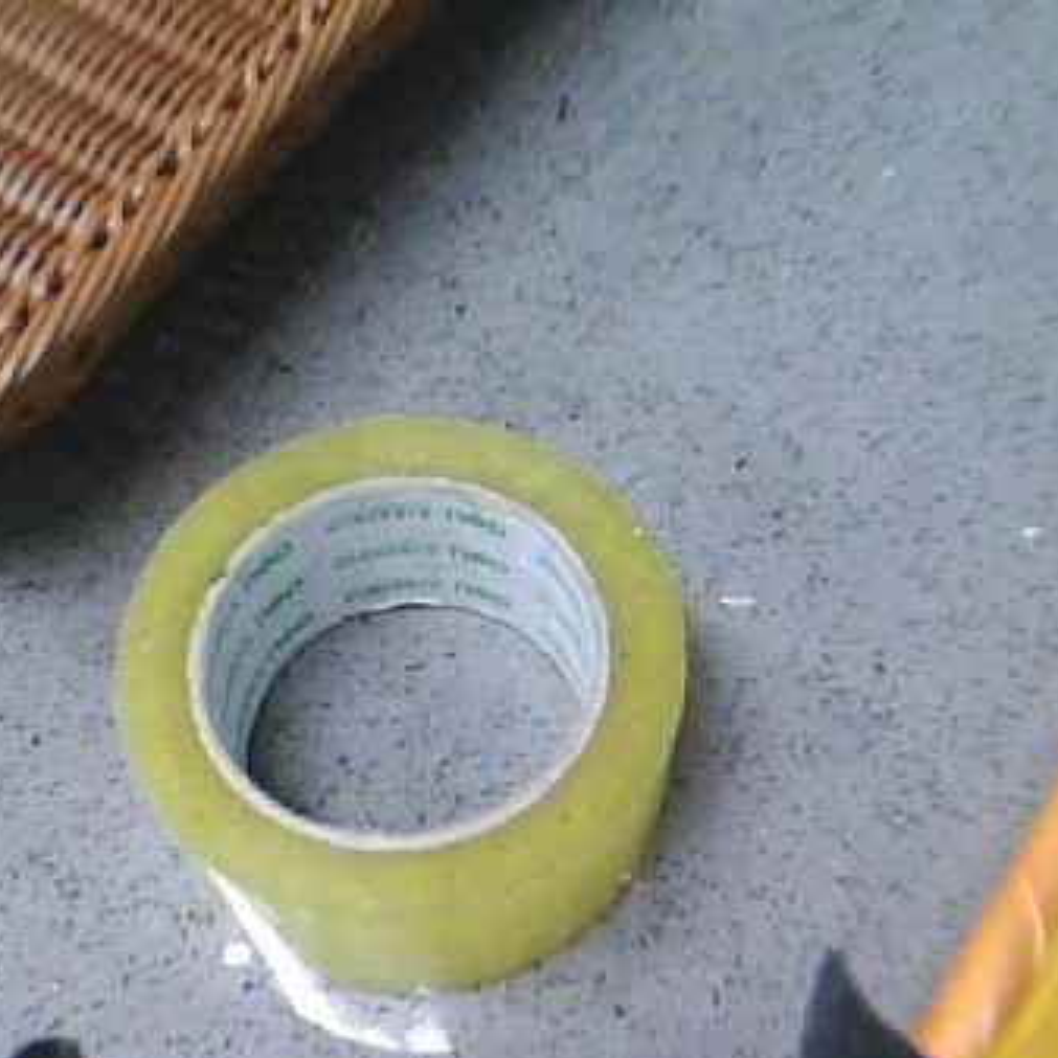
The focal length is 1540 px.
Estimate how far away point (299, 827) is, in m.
0.28
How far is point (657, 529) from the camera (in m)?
0.36
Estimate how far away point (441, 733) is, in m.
0.34
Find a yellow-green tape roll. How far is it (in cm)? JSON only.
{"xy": [378, 516], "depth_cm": 32.4}
